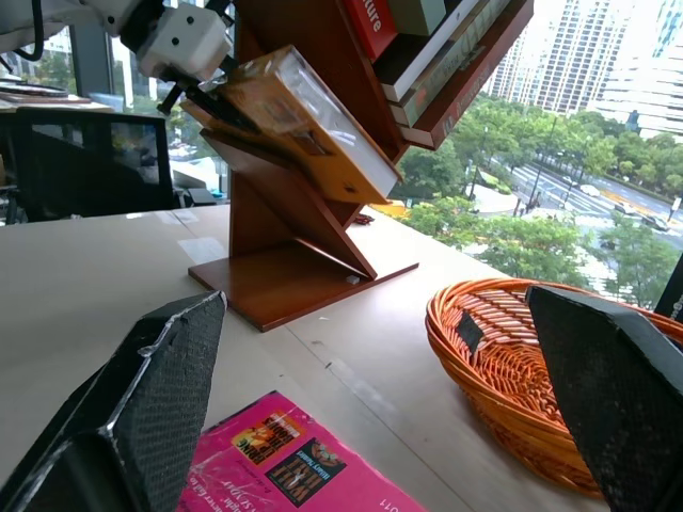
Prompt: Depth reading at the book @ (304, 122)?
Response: About 33.4 cm

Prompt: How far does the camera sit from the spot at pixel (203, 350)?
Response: About 8.8 cm

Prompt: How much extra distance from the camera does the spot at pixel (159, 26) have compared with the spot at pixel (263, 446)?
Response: About 6.0 cm

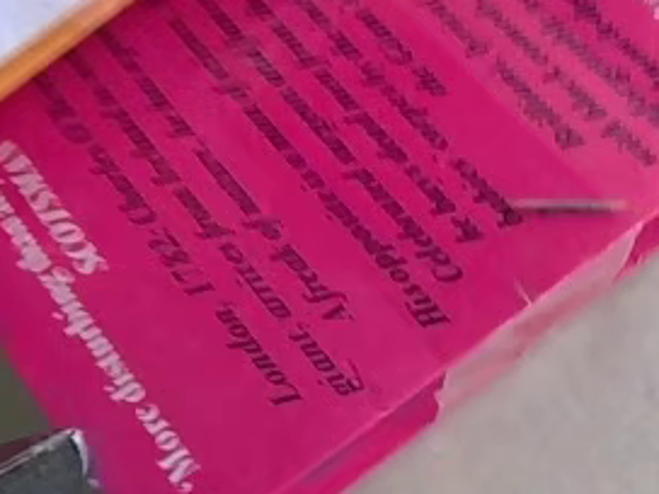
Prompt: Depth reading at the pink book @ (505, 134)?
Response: About 17.1 cm

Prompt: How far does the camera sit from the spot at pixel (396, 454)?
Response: About 17.3 cm

